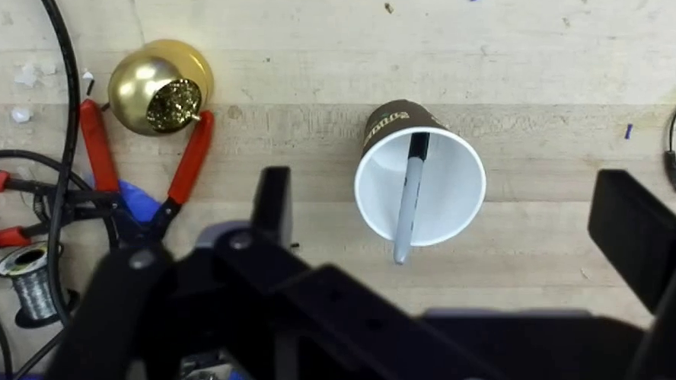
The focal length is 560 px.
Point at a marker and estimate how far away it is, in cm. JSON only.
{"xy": [410, 199], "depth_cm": 39.9}
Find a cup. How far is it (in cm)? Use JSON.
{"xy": [393, 122], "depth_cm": 39.5}
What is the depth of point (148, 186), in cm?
49.0
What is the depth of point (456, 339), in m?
0.087
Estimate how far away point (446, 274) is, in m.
0.529
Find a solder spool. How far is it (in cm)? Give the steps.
Position in the image: (33, 283)
Opposite edges: (20, 247), (32, 327)
Size in pixels = sqrt((32 - 20)**2 + (327 - 247)**2) = 81 px
True size ~ 6.9 cm
Depth = focal length * true size / size in pixels = 560 * 6.9 / 81 = 47.7 cm
